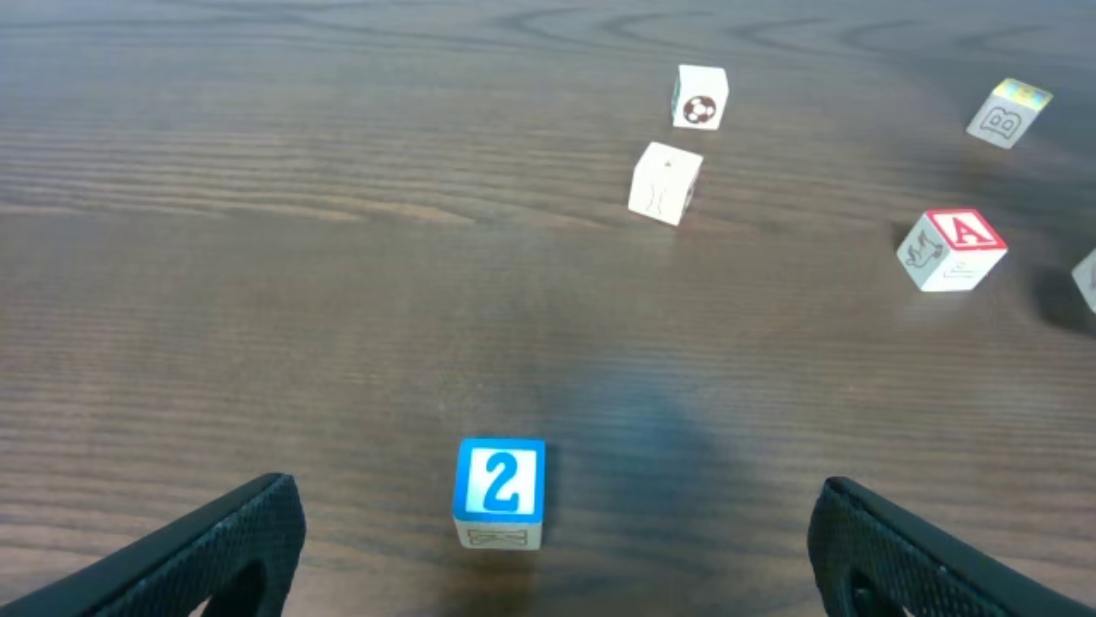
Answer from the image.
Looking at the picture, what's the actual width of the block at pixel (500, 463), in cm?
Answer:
3 cm
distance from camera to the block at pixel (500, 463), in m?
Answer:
0.19 m
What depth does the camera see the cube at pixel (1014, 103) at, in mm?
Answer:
356 mm
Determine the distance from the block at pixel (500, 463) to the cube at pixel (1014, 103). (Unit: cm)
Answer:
40 cm
